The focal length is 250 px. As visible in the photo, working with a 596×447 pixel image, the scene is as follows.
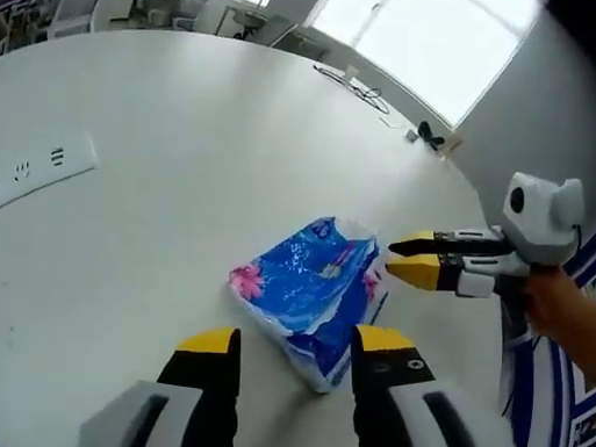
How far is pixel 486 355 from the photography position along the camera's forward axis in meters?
0.263

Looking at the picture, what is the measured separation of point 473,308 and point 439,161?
2.778 feet

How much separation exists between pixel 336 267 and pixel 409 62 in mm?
2178

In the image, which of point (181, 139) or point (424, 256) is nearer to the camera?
point (424, 256)

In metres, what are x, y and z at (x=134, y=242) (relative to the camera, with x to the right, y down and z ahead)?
(-0.117, 0.013, 0.146)

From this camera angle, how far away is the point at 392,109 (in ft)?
4.088

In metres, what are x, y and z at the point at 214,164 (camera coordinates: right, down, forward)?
(-0.086, -0.061, 0.236)

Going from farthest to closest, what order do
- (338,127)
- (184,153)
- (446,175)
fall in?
(446,175)
(338,127)
(184,153)

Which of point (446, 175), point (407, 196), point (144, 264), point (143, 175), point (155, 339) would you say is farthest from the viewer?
point (446, 175)

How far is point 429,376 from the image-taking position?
2.50 inches

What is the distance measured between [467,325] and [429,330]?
0.120 meters

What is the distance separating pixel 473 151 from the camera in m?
1.499

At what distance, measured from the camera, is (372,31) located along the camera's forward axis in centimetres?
162.4

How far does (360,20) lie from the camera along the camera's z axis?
162.1 cm

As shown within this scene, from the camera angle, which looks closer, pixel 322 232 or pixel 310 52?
pixel 322 232

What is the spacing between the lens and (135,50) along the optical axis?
0.328 meters

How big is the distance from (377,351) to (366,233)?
0.146 meters

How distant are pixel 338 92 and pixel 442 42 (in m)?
1.559

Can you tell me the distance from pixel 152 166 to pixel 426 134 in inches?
52.95

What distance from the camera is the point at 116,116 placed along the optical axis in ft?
0.669

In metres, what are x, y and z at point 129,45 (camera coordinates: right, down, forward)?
(-0.373, -0.394, 0.334)

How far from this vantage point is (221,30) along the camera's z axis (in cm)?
205.3

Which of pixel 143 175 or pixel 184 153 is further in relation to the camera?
pixel 184 153
